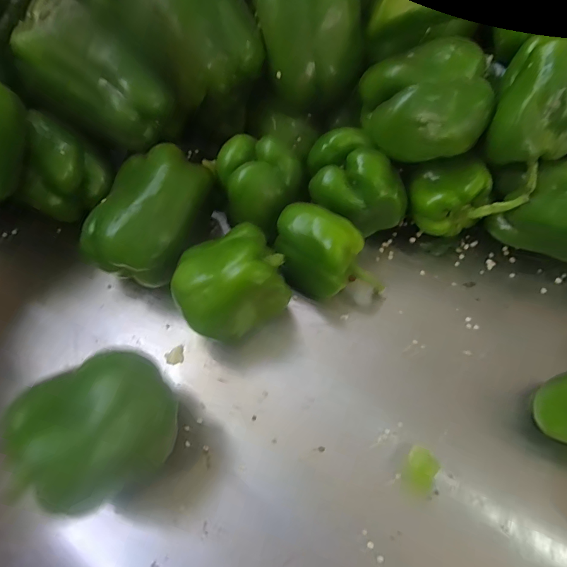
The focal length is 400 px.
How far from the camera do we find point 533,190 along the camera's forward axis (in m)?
0.33

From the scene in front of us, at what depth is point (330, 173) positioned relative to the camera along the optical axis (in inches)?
13.52

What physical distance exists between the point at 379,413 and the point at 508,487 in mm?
104

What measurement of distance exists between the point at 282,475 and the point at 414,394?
0.12 metres

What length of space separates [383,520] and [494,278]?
23.4 centimetres

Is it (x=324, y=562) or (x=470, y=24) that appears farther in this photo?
(x=470, y=24)

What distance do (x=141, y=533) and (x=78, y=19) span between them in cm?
39.3

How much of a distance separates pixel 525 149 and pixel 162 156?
0.970ft

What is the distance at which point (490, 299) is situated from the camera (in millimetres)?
364

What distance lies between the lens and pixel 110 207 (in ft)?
1.04

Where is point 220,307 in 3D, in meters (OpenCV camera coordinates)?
(-0.047, 0.018, 0.295)

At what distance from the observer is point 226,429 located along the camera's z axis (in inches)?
12.34

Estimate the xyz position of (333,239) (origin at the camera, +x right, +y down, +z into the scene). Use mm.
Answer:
(40, -35, 317)

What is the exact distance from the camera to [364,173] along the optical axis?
33.7 cm

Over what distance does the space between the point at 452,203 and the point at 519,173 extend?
6.5 cm

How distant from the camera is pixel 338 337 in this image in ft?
1.14

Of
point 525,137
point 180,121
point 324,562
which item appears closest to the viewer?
point 324,562

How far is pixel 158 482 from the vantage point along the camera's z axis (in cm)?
29.4

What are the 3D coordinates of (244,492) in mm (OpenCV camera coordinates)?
(-30, 158, 298)

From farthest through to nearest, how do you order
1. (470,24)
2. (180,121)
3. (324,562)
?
(180,121), (470,24), (324,562)

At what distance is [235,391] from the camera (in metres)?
0.33

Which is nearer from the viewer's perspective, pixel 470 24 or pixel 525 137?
pixel 525 137
